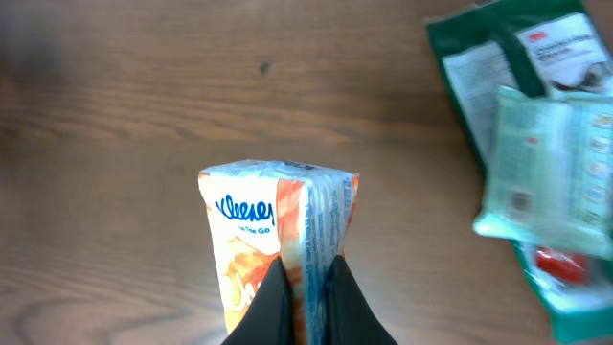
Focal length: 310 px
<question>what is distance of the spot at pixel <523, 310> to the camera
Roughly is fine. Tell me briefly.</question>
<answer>From the viewpoint of this photo, the spot at pixel <523, 310> is 26 centimetres away.</answer>
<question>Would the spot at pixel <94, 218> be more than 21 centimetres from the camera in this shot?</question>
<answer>yes</answer>
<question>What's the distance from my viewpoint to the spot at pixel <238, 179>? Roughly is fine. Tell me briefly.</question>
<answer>The distance between the lens and the spot at pixel <238, 179> is 9 centimetres.</answer>
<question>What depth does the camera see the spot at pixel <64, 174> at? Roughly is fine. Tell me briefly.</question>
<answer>The camera is separated from the spot at pixel <64, 174> by 37 centimetres.</answer>
